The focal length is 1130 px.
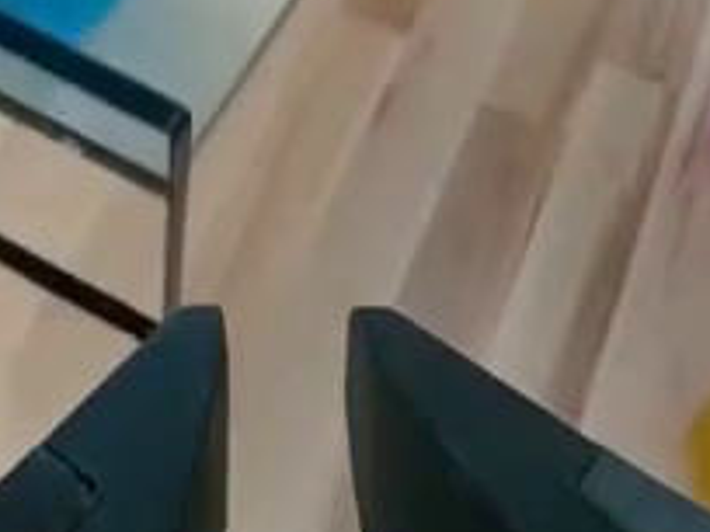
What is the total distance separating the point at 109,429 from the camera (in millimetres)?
77

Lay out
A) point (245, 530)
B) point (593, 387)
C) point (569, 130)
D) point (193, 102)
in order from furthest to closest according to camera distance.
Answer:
point (569, 130), point (593, 387), point (245, 530), point (193, 102)

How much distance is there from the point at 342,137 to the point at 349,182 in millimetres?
24

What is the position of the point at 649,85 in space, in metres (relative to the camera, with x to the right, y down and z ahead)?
(0.141, -0.089, 0.567)

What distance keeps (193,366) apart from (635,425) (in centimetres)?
42.5

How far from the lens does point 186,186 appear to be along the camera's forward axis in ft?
1.128

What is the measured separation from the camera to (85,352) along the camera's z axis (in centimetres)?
46.4

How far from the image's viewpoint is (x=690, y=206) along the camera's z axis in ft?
1.776

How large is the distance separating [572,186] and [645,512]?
0.476m

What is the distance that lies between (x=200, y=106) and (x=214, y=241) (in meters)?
0.150

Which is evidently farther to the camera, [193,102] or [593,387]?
[593,387]

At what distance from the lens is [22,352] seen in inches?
18.05

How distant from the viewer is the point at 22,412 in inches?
17.68

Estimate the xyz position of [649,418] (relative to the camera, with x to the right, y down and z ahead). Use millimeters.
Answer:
(119, 62, 493)

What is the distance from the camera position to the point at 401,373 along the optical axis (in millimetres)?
91

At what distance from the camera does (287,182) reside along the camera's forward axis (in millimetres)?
513

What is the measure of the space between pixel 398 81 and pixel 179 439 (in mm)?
481

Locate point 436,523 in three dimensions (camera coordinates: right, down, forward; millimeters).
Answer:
(5, 18, 82)

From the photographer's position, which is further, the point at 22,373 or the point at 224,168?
the point at 224,168

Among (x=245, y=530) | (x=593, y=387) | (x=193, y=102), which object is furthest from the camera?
(x=593, y=387)

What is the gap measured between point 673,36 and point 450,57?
116 millimetres

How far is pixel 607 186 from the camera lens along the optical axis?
539 mm

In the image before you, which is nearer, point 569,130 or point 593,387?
point 593,387
